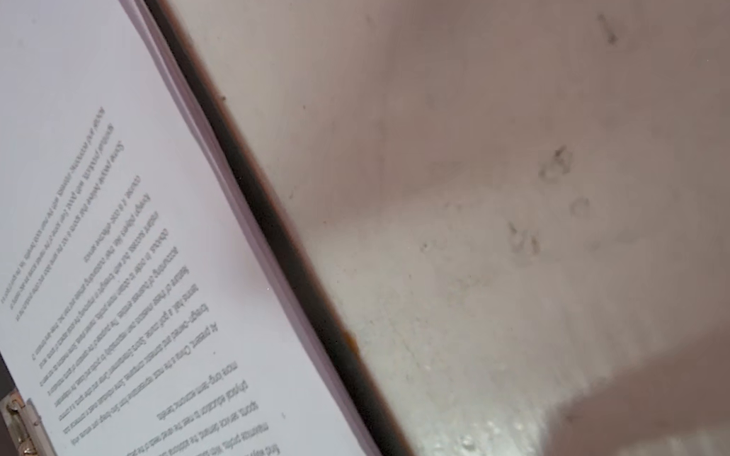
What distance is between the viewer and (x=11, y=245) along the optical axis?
0.213 meters

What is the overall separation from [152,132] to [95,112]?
0.101ft

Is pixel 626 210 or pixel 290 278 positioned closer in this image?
pixel 626 210

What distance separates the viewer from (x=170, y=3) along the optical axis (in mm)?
132

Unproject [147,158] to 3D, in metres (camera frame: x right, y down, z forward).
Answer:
(-0.071, -0.021, 0.148)

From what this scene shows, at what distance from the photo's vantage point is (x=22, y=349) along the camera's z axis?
231 mm

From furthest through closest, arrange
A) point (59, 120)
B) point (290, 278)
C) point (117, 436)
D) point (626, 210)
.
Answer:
point (117, 436) > point (59, 120) > point (290, 278) > point (626, 210)

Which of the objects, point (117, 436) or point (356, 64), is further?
point (117, 436)

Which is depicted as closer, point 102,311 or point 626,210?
point 626,210

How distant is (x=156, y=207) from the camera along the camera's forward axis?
0.150 m

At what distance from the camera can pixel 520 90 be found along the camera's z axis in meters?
0.092

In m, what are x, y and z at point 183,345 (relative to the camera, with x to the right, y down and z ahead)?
(-0.064, 0.038, 0.158)

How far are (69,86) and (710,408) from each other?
0.650 feet

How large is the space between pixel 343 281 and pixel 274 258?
23mm

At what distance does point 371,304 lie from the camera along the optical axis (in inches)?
4.63

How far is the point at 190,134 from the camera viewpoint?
137 millimetres

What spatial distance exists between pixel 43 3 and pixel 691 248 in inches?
7.96

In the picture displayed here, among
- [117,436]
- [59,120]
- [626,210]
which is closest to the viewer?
[626,210]

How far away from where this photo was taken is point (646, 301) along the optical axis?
8.9 centimetres

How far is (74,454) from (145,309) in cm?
11.9

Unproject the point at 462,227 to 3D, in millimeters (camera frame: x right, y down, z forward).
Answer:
(20, 0, 102)

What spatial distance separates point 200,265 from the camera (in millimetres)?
144
